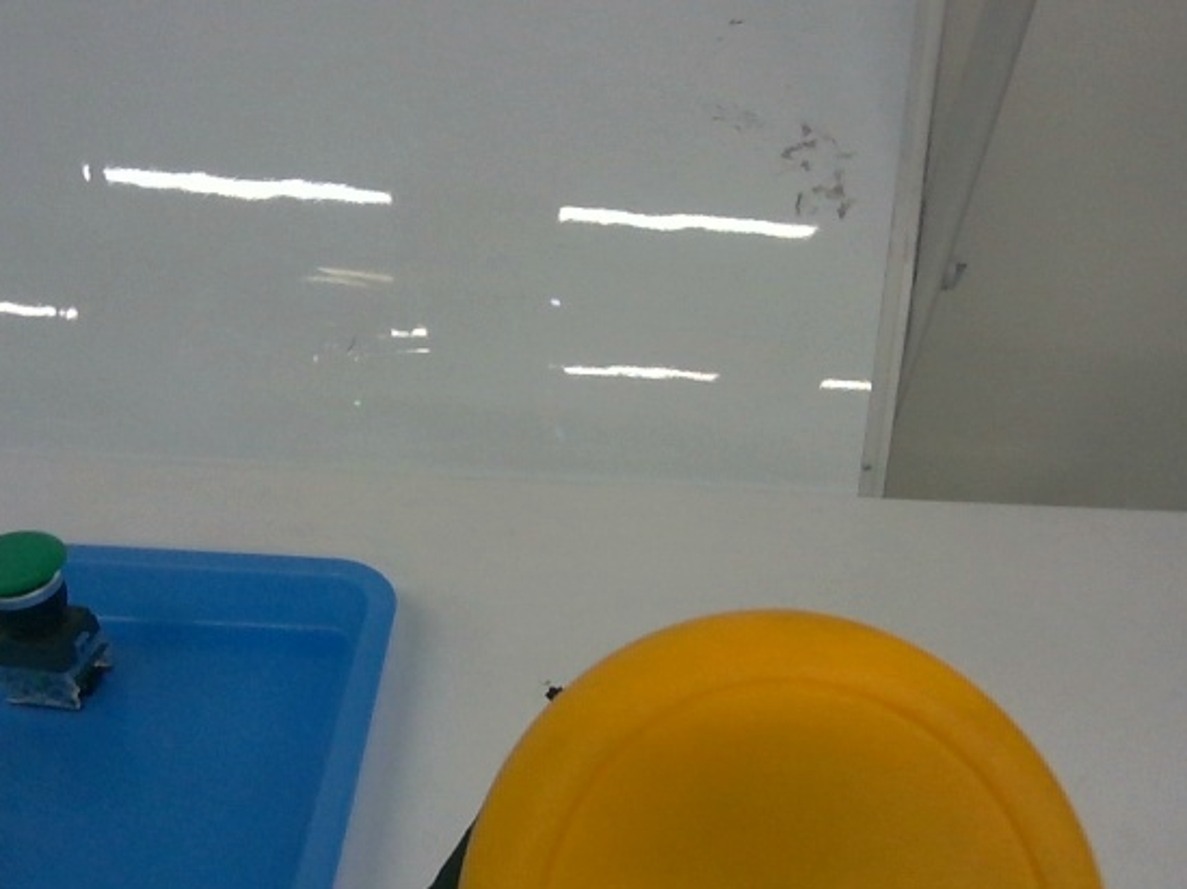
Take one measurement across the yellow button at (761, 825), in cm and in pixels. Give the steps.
Real span ≈ 5.0 cm
Endpoints: (476, 825), (1077, 825)
Apparent span = 1077 - 476 = 601 px
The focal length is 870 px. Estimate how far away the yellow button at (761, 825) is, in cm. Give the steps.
Distance from the camera = focal length × real span / apparent span = 870 × 5.0 / 601 = 7.2 cm
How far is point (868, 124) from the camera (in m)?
0.570
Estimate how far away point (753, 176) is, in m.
0.568
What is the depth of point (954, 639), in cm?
50.1
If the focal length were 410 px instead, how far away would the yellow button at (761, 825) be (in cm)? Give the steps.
Distance from the camera = focal length × real span / apparent span = 410 × 5.0 / 601 = 3.4 cm
